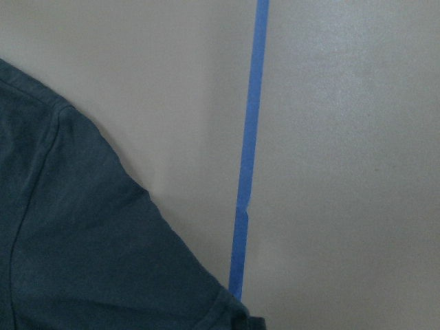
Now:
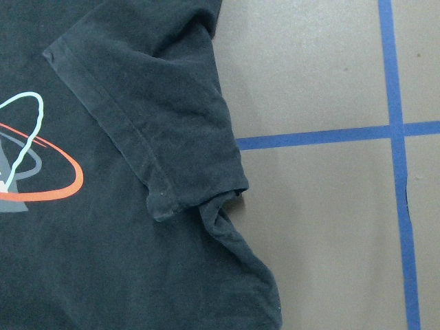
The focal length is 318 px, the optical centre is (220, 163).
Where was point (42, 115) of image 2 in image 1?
out of view
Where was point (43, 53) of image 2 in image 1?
out of view
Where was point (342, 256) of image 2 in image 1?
out of view
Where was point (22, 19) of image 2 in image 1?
out of view
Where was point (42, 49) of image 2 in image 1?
out of view
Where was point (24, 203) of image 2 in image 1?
out of view
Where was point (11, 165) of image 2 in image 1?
out of view
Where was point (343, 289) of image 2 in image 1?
out of view
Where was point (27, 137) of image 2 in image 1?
out of view
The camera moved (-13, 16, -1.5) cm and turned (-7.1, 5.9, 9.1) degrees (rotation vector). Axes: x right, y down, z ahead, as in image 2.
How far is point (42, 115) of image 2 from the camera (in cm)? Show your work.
Match in image 1: out of view, so can't triangulate
Estimated depth: about 27.8 cm
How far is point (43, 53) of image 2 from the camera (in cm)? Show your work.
Match in image 1: out of view, so can't triangulate
Estimated depth: about 28.0 cm
